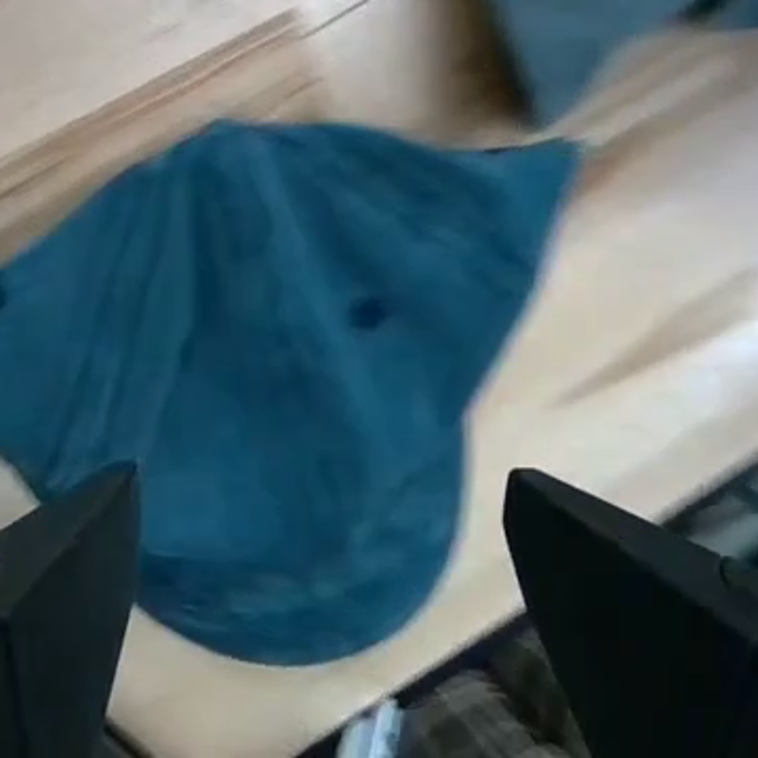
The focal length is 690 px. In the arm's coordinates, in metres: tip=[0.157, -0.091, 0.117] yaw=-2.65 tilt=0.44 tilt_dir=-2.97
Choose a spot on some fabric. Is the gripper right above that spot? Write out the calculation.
Fabric: pixel (243, 333)
Going straight down, the gripper lands at: (169, 293)
Gap right in the image ≈ 0.020 m
Gap up in the image ≈ -0.014 m
Image right, in the arm's axes = (cos(yaw), sin(yaw)) = (cos(-2.65), sin(-2.65)) = (-0.882, -0.472)
Image up, in the arm's axes = (-sin(yaw), cos(yaw)) = (0.472, -0.882)
Move = gap right * image right + gap up * image up = 0.020 * (-0.882, -0.472) + (-0.014) * (0.472, -0.882) = (-0.024, 0.003) m
Goal = tip + move = (0.157, -0.091) + (-0.024, 0.003) = (0.133, -0.088) m
Length of the move = sqrt((-0.024)^2 + 0.003^2) = 0.024 m
Lined up (within 0.02 m)? 0.024 >= 0.02, so no
